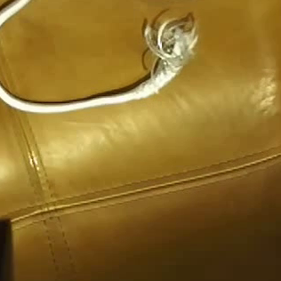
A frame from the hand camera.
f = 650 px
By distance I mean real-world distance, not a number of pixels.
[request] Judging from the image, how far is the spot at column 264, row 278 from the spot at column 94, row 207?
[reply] 13.6 centimeters
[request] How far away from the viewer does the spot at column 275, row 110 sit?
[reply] 49.2 centimeters
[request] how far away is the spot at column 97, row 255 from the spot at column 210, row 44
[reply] 17.6 centimeters
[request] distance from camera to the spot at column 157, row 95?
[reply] 47.0 centimeters
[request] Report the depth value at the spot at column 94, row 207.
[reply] 50.5 centimeters
